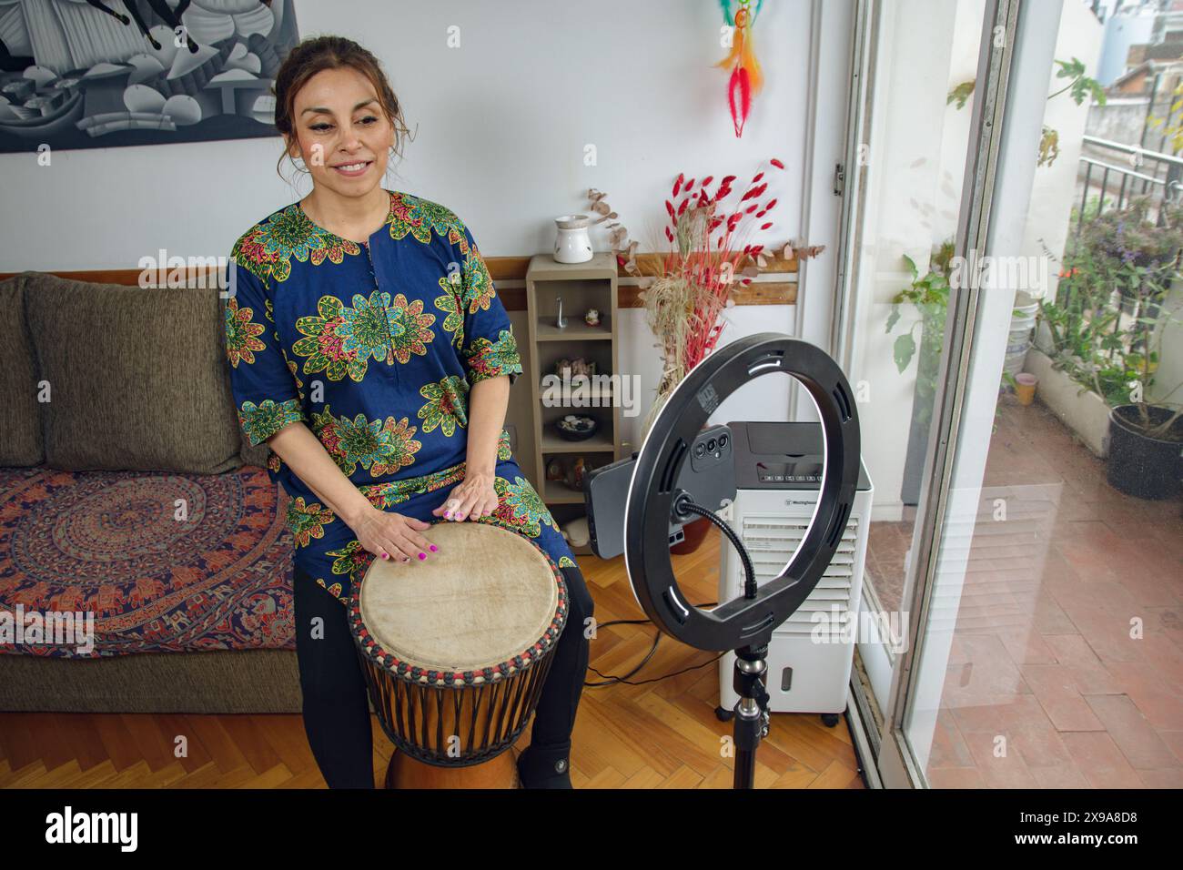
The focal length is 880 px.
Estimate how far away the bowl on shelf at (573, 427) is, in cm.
276.4
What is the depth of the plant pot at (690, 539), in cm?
269.5
